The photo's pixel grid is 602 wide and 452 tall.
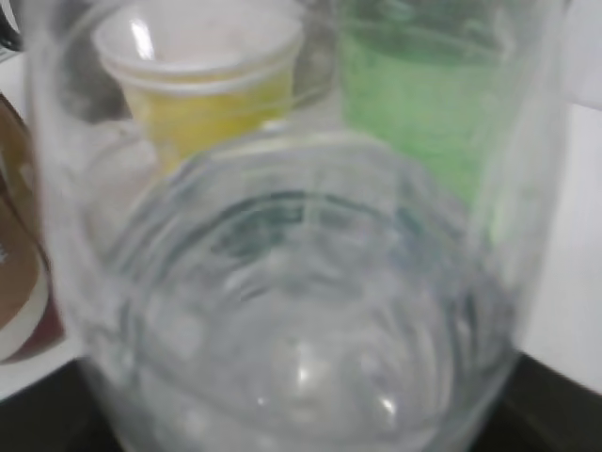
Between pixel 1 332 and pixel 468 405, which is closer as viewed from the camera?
pixel 468 405

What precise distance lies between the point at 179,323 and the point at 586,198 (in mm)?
186

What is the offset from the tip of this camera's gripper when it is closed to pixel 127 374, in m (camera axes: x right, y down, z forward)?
(-0.027, 0.001, -0.047)

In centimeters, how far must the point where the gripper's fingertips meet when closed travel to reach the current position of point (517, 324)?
8.4

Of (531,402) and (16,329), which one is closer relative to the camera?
(531,402)

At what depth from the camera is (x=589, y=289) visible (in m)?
0.17

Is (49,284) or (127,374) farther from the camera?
(49,284)

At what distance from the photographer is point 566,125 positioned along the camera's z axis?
0.796 feet

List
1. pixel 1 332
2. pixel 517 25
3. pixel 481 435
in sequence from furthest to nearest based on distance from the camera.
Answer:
pixel 517 25, pixel 1 332, pixel 481 435

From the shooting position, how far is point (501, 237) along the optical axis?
0.19 meters

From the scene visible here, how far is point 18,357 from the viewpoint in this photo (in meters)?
0.15

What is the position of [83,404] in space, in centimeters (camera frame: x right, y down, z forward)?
(-3.1, 2.8, 6.6)

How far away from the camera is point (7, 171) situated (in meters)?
0.13

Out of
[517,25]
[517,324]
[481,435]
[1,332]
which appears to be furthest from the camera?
[517,25]

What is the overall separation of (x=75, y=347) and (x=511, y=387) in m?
0.14

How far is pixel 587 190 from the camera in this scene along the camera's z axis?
0.676ft

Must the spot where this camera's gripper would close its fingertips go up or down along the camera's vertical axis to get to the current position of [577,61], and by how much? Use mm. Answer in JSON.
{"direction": "up", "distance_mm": 105}

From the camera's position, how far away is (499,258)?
178 millimetres

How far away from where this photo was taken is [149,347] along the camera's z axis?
83 mm

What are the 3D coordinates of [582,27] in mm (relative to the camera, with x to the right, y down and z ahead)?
(146, -94, 242)

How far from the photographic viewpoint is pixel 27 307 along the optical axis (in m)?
0.14

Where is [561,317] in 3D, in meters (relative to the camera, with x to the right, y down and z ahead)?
(0.088, 0.037, 0.159)

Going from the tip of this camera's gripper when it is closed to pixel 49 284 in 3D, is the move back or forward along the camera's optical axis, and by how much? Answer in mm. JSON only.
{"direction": "forward", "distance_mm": 28}

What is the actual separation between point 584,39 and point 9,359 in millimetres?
293

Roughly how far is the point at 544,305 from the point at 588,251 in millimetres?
36

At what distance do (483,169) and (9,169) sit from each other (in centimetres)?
18.9

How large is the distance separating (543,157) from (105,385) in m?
0.22
